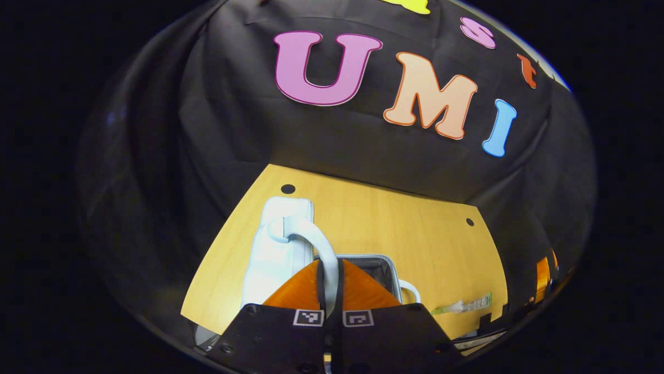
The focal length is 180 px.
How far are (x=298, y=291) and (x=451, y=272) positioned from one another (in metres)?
0.593

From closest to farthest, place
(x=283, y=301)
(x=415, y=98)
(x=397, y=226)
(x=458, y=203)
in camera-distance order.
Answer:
(x=283, y=301)
(x=415, y=98)
(x=397, y=226)
(x=458, y=203)

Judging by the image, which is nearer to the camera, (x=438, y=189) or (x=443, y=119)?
(x=443, y=119)

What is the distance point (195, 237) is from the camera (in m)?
0.689

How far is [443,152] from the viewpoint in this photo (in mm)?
567

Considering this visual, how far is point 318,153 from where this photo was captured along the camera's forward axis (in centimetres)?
65.4

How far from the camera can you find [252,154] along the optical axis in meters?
0.690

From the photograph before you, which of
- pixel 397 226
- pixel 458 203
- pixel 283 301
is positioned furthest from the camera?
pixel 458 203

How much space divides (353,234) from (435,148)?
0.456m

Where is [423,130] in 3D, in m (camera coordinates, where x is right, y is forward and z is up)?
(0.312, 0.521, 0.221)

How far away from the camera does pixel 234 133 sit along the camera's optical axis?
614mm

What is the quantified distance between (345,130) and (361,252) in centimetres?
44.2

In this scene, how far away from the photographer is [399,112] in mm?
489

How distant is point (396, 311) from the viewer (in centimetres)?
6.3

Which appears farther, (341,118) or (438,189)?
(438,189)

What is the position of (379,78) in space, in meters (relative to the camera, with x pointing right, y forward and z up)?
(0.139, 0.417, 0.364)

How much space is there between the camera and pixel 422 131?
1.720ft

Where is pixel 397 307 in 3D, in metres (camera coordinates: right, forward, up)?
(0.033, 0.066, -0.069)

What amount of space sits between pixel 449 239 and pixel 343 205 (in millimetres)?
450

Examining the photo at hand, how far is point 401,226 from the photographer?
0.580 meters

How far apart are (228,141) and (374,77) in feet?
2.039

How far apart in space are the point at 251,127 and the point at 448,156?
773 millimetres
